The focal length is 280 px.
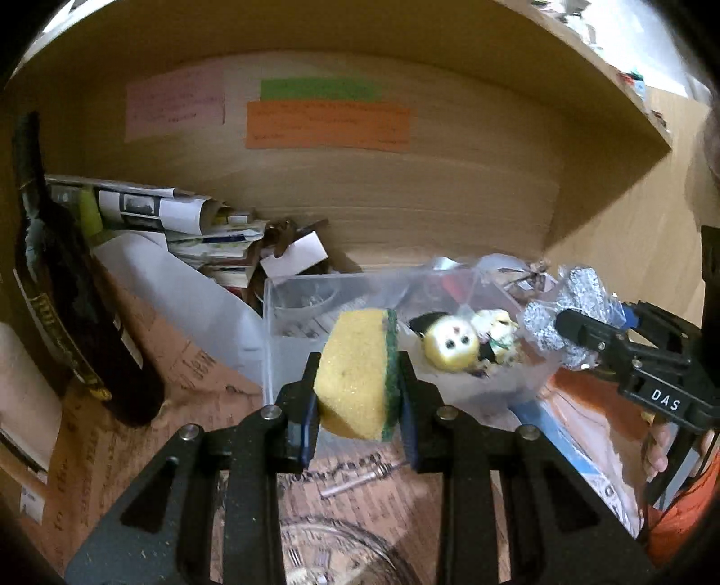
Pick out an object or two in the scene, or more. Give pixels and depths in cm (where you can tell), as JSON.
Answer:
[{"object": "small yellow-headed soft doll", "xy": [455, 344], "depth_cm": 21.5}, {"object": "dark bottle", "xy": [68, 288]}, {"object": "clear plastic box", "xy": [288, 315]}, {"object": "glass bowl", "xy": [324, 558]}]

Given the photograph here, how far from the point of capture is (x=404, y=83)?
0.889 feet

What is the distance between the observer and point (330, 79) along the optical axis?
10.05 inches

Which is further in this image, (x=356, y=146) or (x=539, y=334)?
(x=356, y=146)

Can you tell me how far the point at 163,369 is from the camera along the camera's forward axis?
211 millimetres

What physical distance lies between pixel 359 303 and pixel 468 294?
0.475ft

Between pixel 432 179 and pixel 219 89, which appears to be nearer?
pixel 219 89

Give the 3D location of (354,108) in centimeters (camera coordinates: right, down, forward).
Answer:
(-0.6, -22.1, 28.3)

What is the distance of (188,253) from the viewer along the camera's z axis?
215 millimetres

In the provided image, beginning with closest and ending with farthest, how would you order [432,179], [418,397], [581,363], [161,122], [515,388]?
[418,397]
[581,363]
[515,388]
[161,122]
[432,179]

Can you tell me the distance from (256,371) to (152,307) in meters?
0.119

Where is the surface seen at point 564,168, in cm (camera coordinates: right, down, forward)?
(37.8, -22.3, 36.6)

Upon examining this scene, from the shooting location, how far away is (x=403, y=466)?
18.6 centimetres

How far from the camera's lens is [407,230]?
1.290 ft

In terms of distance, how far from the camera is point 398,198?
363 millimetres

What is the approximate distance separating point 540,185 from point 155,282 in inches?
22.16

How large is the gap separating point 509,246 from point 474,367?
315 millimetres

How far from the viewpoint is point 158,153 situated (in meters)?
0.250
